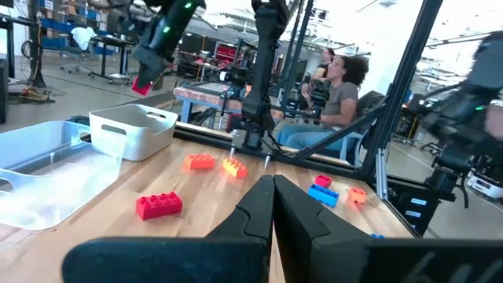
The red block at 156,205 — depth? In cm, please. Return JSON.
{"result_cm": 39.6}

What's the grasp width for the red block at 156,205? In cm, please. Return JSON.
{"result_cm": 3.4}

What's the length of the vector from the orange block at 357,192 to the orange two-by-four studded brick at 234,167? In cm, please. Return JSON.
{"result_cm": 31.0}

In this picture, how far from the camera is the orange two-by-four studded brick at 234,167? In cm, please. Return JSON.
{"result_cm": 60.9}

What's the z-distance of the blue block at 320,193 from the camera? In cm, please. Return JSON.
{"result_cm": 57.8}

